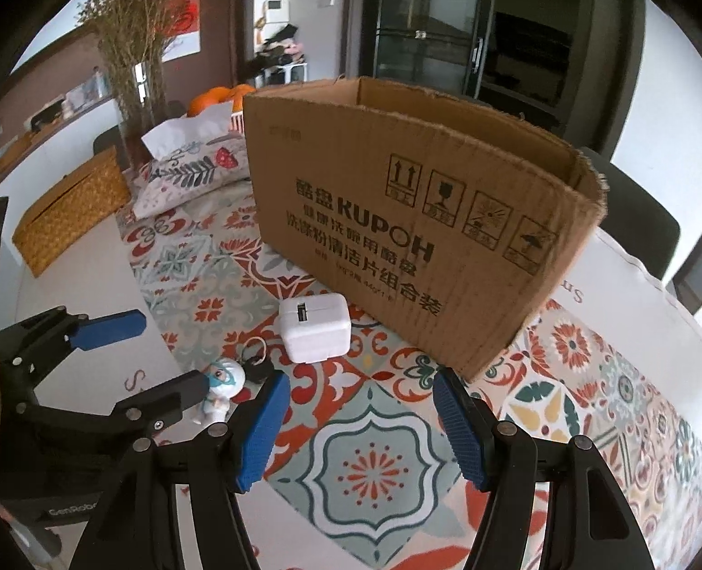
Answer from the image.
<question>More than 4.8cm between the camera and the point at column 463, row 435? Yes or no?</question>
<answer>Yes</answer>
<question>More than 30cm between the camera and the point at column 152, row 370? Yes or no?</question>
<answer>No</answer>
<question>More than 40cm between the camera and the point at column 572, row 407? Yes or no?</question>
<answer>No</answer>
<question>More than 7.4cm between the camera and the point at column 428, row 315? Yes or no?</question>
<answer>Yes</answer>
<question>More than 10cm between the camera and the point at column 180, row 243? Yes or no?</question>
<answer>Yes</answer>
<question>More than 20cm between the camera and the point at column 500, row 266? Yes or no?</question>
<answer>No</answer>
